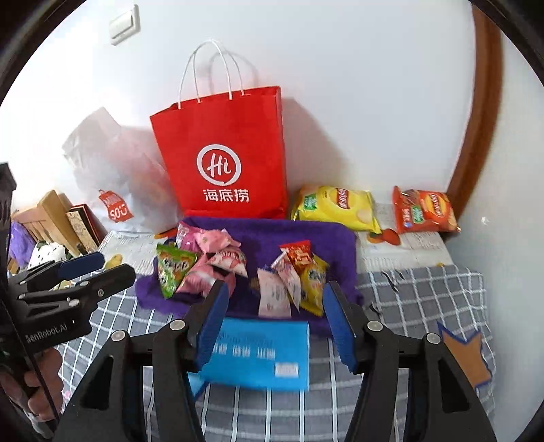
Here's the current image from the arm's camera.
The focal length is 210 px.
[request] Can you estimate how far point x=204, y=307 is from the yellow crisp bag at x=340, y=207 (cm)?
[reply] Best guess: 38.1 centimeters.
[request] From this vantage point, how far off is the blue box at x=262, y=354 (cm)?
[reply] Close to 20.8 centimeters.
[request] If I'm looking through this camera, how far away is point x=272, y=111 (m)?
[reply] Approximately 0.265 meters.
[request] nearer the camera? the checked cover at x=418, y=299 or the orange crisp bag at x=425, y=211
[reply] The checked cover is closest.
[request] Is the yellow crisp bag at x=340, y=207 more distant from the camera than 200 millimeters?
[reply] Yes.
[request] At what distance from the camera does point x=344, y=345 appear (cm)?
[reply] 7.7 centimeters from the camera.
